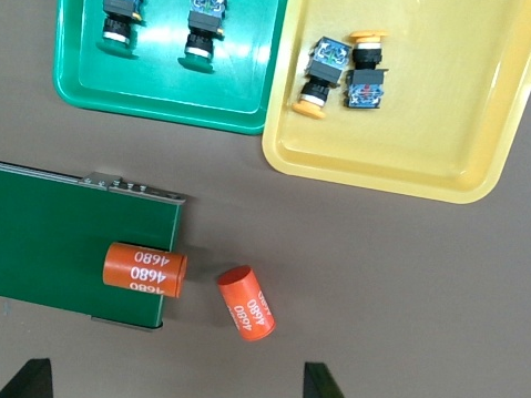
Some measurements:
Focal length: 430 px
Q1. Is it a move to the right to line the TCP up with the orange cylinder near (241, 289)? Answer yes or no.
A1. Yes

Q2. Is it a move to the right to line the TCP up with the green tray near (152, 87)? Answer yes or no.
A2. No

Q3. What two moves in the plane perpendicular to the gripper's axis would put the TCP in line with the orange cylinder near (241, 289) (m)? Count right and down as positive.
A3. (0.050, 0.065)

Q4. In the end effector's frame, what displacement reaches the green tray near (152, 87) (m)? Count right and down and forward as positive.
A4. (-0.052, -0.169, 0.349)

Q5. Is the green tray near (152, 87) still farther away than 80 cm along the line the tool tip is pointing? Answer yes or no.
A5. No

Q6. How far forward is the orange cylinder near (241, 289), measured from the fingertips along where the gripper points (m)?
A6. 0.334

